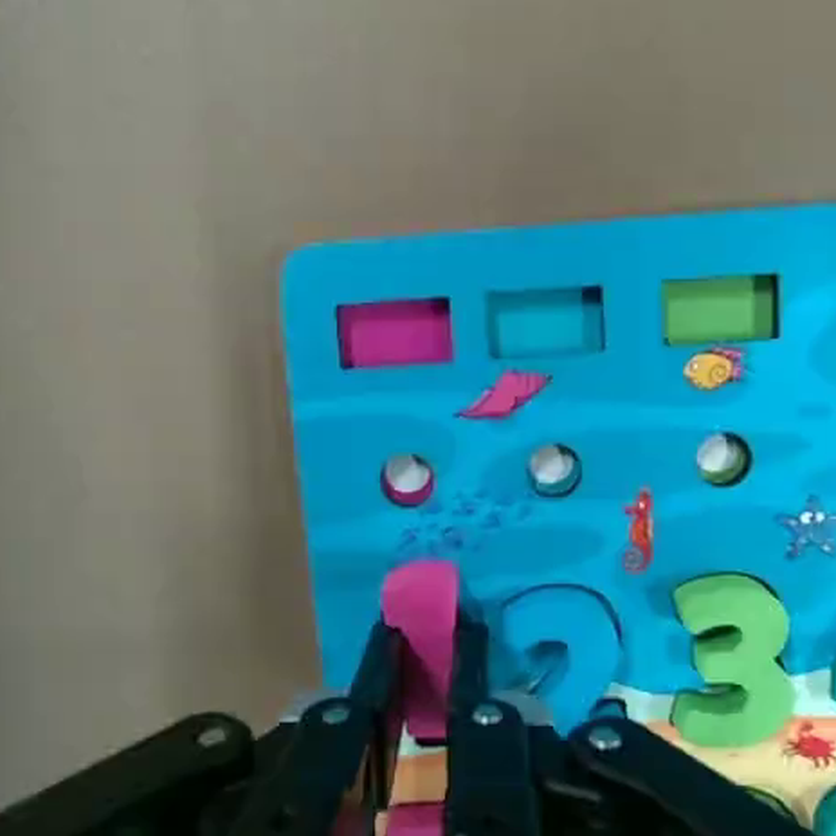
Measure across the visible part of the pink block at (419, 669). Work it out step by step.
Actual span ≈ 4.0 cm
Edge pixels: (419, 561), (419, 739)
Span in the image = 739 - 561 = 178 px
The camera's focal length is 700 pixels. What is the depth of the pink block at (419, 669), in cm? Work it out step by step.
Depth = focal length * actual span / span in the image = 700 * 4.0 / 178 = 15.7 cm
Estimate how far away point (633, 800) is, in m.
0.092
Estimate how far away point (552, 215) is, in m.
0.162
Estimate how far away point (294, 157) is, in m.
0.162
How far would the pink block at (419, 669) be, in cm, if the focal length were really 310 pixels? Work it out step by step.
Depth = focal length * actual span / span in the image = 310 * 4.0 / 178 = 7.0 cm
